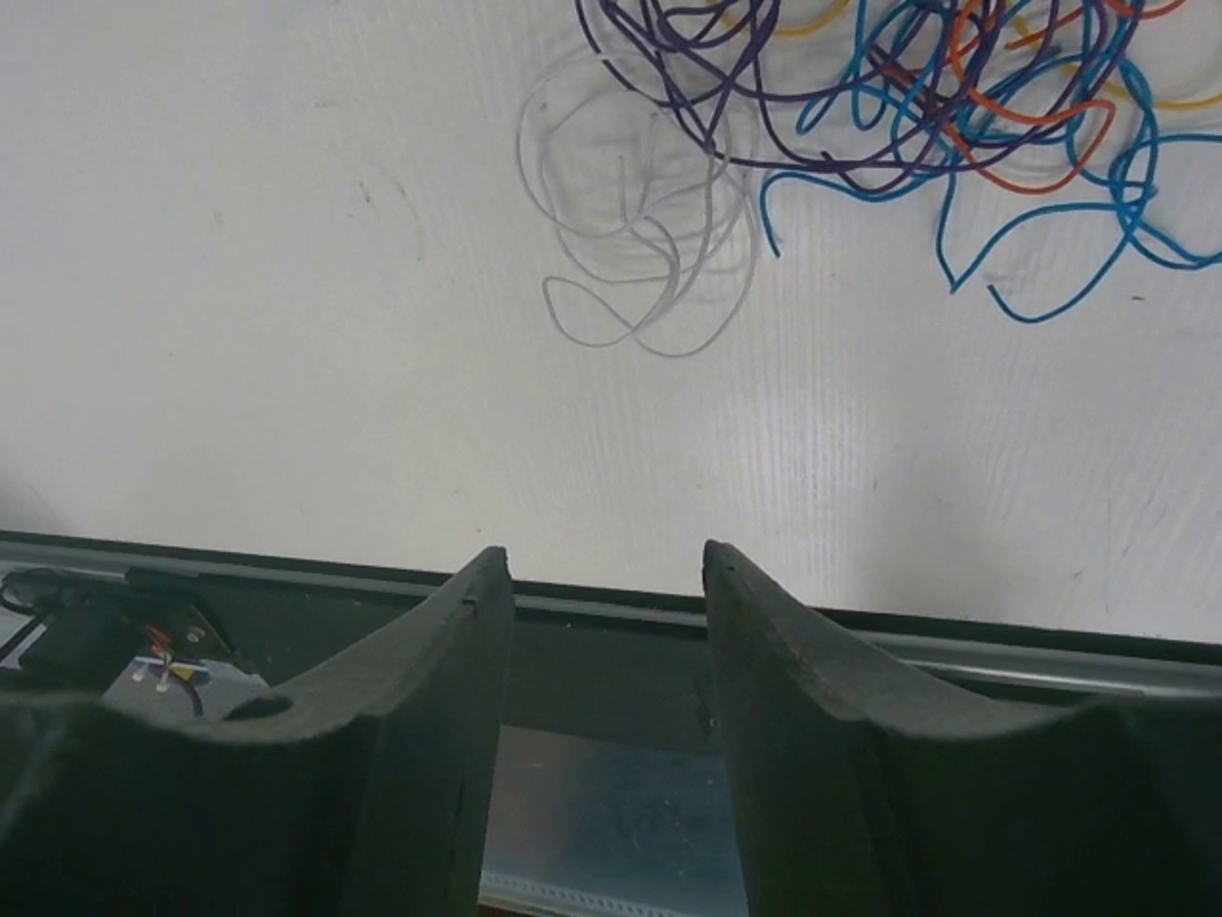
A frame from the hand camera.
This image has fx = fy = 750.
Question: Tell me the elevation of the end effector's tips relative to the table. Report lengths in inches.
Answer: 6.7

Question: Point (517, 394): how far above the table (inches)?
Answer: 0.0

